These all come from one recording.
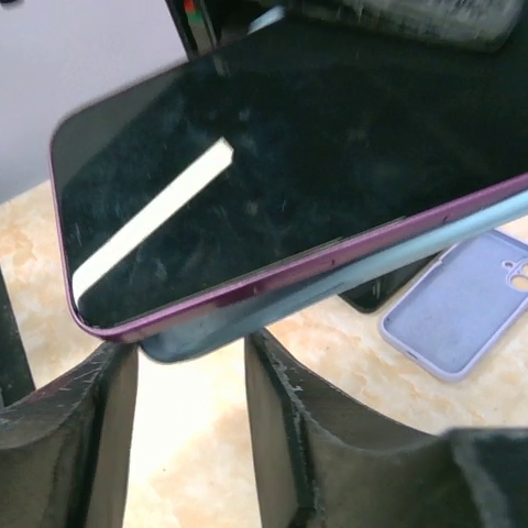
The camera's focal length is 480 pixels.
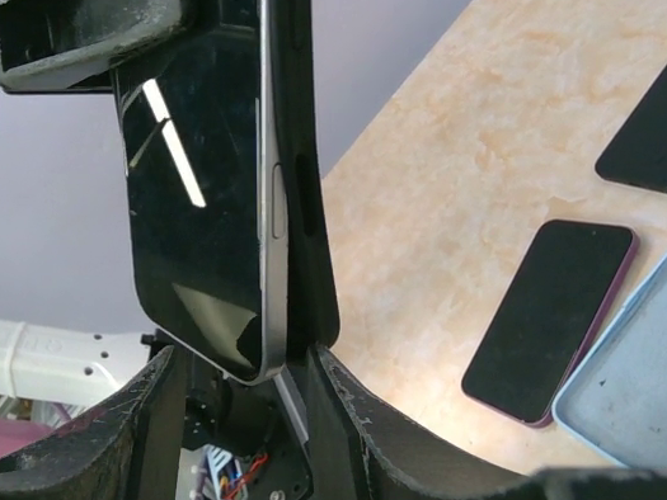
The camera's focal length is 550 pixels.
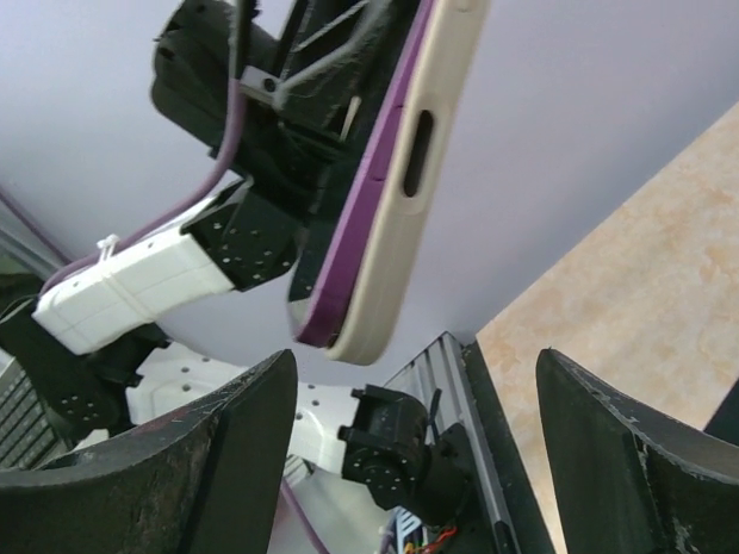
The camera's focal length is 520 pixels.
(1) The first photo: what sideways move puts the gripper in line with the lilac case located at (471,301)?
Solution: 9.0 inches right or so.
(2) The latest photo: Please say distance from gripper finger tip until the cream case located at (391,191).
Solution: I estimate 2.3 inches.
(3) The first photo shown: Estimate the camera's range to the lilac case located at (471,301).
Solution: Somewhere near 15.7 inches.
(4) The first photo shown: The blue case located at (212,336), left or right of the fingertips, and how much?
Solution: It comes to 0.2 inches right.
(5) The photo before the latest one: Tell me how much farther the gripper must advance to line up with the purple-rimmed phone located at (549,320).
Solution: Around 5.4 inches to go.
